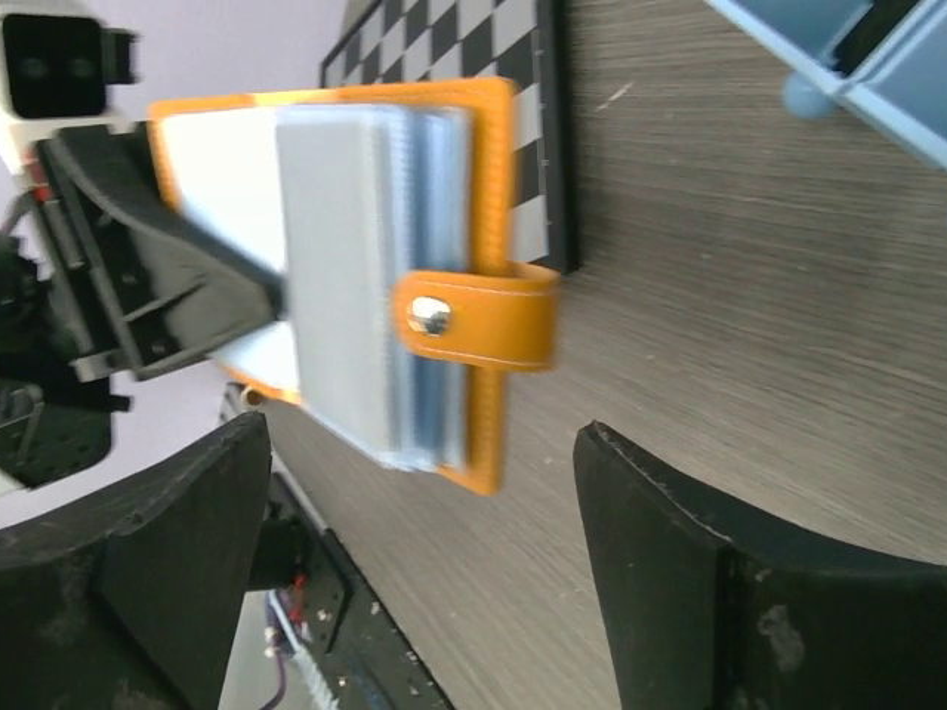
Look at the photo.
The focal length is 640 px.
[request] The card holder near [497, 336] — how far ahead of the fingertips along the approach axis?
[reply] 1.1 centimeters.
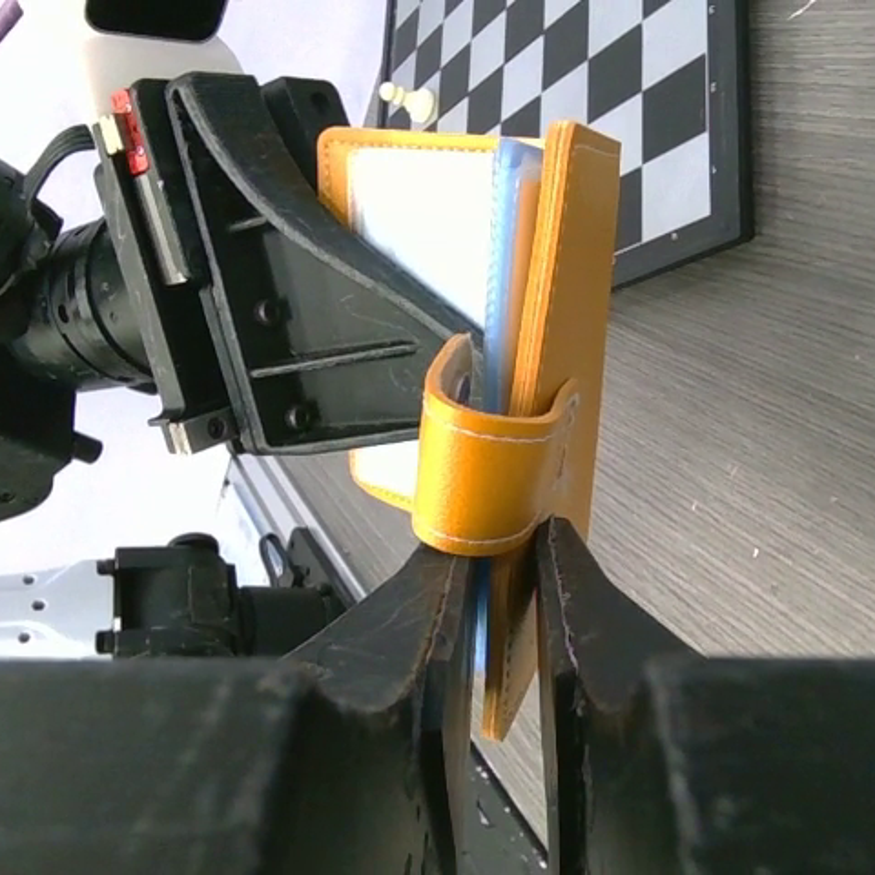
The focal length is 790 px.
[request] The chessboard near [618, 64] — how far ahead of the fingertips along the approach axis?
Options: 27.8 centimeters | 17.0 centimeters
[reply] 27.8 centimeters
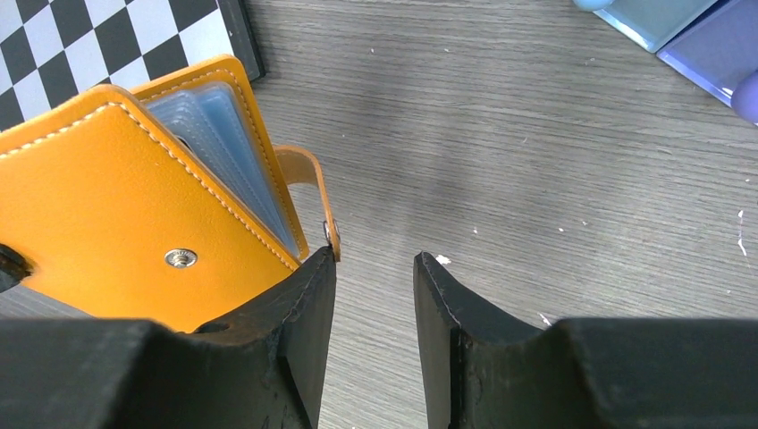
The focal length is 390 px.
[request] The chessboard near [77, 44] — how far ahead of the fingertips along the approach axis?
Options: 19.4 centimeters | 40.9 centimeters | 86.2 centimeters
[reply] 19.4 centimeters
